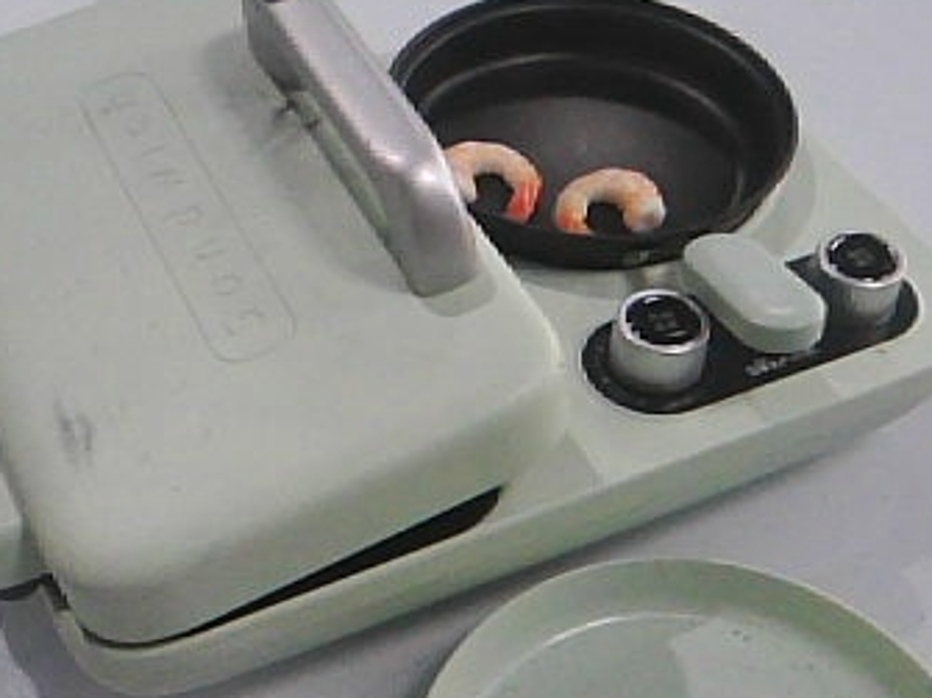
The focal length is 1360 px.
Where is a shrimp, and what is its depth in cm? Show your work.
Location: (621, 187)
Opposite edges: (557, 200), (663, 200)
Size in the image = 663 - 557 = 106 px
Actual size: about 4.2 cm
Depth = focal length * actual size / size in the image = 1360 * 4.2 / 106 = 53.9 cm
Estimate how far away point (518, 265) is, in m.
0.517
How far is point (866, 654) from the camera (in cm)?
46.8
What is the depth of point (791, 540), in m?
0.514
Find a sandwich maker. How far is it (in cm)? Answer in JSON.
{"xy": [243, 404], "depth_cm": 40.3}
